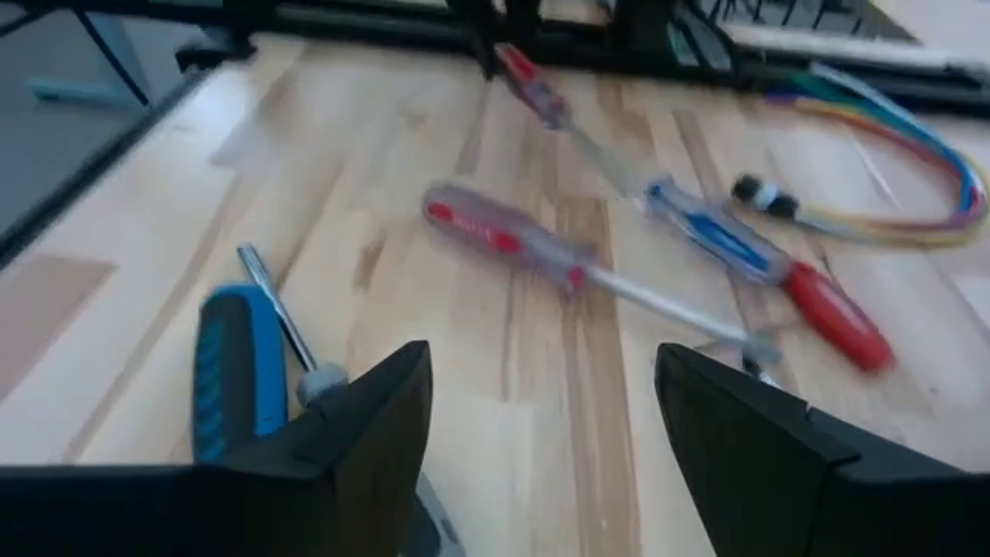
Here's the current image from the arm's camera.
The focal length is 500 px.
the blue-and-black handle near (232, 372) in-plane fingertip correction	11 cm to the left, 4 cm down.
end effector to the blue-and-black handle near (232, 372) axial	7 cm.
